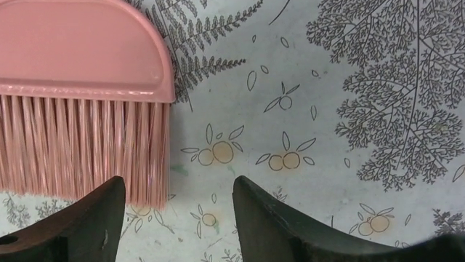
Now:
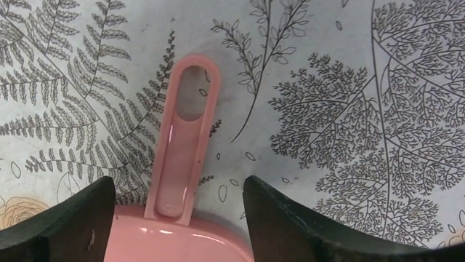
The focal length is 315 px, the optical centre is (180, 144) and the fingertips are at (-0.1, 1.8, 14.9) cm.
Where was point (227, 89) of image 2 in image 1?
out of view
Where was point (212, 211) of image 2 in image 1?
[238, 99]
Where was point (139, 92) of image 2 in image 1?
out of view
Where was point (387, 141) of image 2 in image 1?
[420, 42]
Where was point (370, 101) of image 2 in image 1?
out of view
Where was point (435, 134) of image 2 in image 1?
out of view
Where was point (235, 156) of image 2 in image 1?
[270, 41]
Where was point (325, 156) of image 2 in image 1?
[357, 51]
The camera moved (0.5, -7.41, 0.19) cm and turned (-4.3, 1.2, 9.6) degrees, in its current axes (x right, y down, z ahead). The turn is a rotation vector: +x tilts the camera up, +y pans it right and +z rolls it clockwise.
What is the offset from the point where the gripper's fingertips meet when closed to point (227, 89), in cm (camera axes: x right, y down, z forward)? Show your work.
In image 1: out of view, so can't triangulate
Estimated depth ~ 13.6 cm
Right of the camera = (x - centre x) * depth / focal length = (227 - 180) * 13.6 / 315 = 2.0 cm
Down from the camera = (y - centre y) * depth / focal length = (89 - 144) * 13.6 / 315 = -2.4 cm
From the fingertips = (right, down, depth) - fingertips = (2.0, -2.4, 13.6) - (-0.1, 1.8, 14.9) = (2.1, -4.2, -1.3) cm
Would the fingertips close on that exact spot? no
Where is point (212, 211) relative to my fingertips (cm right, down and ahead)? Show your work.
In image 1: (238, 99)
Lens distortion: small
Without the rotation = (238, 99) rotated by (4.3, -1.2, -9.6) degrees = (222, 66)
Shift in y = 66 - 211 = -145 px
Pixels from centre = 66 - 144 = -78 px
Depth = (focal length * move down - pixels from centre * move ahead) / shift = (315 * (-7.41) - (-78) * 0.19) / (-145) = (-2334.15 - (-14.82)) / (-145) = -2319.33 / (-145) = 16.0 cm
Right of the camera = (x - centre x) * depth / focal length = (212 - 180) * 16.0 / 315 = 1.6 cm
Down from the camera = (y - centre y) * depth / focal length = (211 - 144) * 16.0 / 315 = 3.4 cm
From the fingertips = (right, down, depth) - fingertips = (1.6, 3.4, 16.0) - (-0.1, 1.8, 14.9) = (1.7, 1.6, 1.1) cm
Would the fingertips close on that exact spot? no
